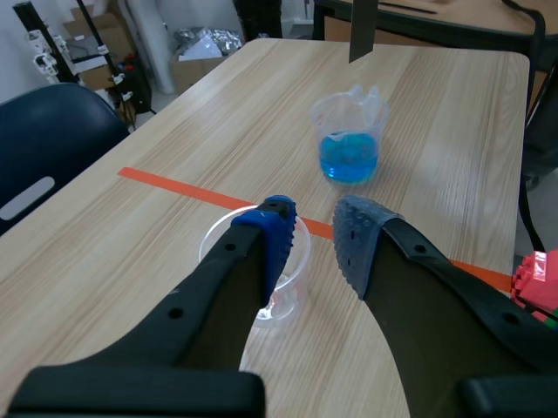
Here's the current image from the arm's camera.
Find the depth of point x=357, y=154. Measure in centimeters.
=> 42.0 centimeters
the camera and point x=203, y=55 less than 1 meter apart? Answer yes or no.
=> no
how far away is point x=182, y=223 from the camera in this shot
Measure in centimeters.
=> 43.6 centimeters
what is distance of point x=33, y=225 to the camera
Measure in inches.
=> 18.6 inches
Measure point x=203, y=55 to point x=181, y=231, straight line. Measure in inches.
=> 84.6 inches
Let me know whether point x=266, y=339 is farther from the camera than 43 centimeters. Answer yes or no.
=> no
